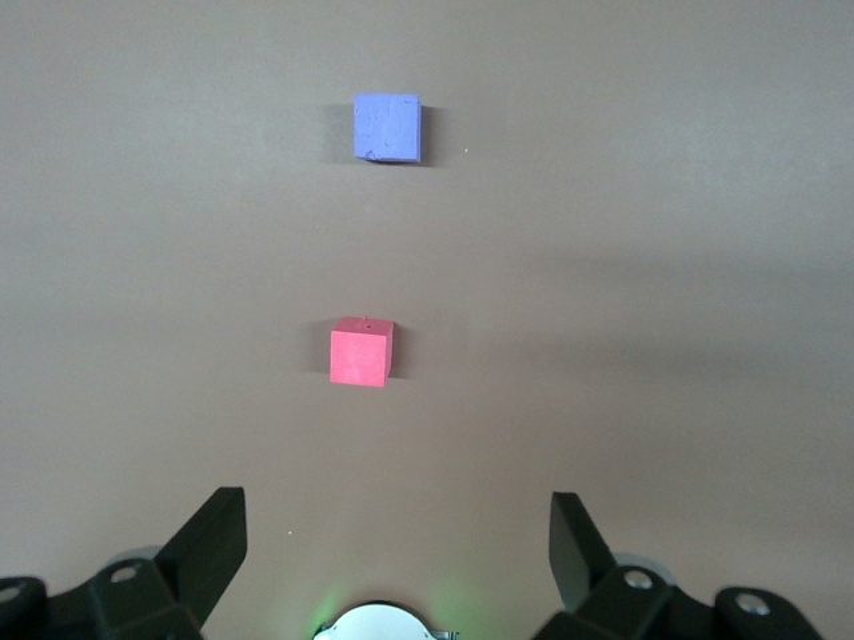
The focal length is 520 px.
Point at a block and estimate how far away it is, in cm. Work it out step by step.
Location: (387, 127)
Edge pixels: (387, 94), (387, 162)
Apparent size = 162 − 94 = 68 px
Physical size ≈ 6.3 cm
Depth = focal length × physical size / apparent size = 520 × 6.3 / 68 = 48.2 cm
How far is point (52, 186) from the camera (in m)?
0.582
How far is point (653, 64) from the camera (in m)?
0.521
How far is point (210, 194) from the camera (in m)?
0.576
